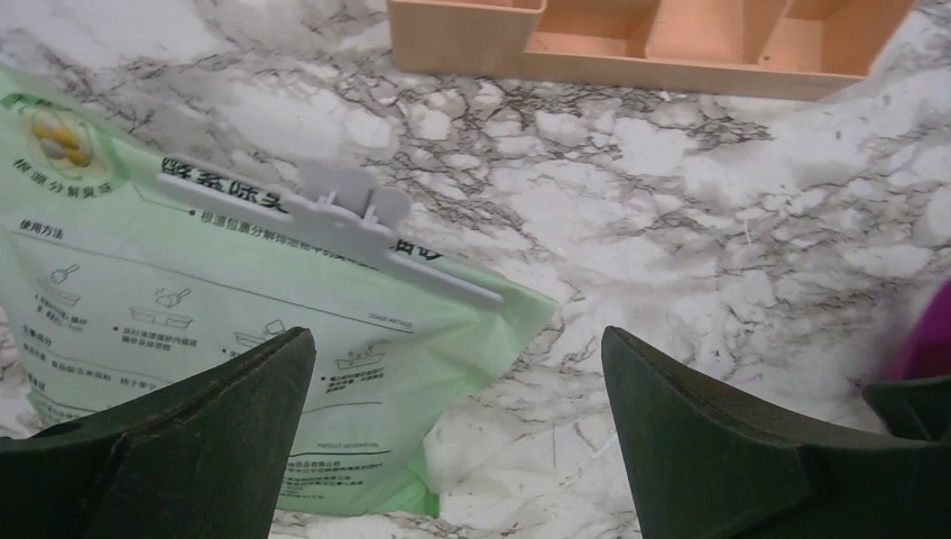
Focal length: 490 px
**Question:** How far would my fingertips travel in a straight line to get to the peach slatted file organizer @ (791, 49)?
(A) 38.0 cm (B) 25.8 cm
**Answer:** A

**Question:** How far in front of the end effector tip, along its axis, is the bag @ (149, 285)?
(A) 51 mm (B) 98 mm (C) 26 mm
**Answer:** A

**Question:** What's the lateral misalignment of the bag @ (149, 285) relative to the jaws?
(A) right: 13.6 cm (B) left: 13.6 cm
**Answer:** B

